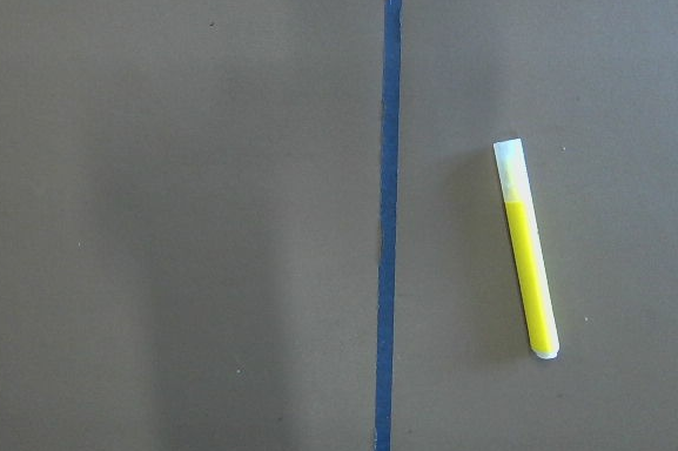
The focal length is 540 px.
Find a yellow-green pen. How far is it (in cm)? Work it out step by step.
Pixel: (509, 152)
Endpoints: (507, 141), (547, 358)
Size in pixels = sqrt((547 - 507)**2 + (358 - 141)**2) = 221 px
Physical size ~ 13.3 cm
Depth = focal length * physical size / size in pixels = 540 * 13.3 / 221 = 32.5 cm
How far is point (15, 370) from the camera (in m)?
0.361
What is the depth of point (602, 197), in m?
0.323
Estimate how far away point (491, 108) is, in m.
0.323
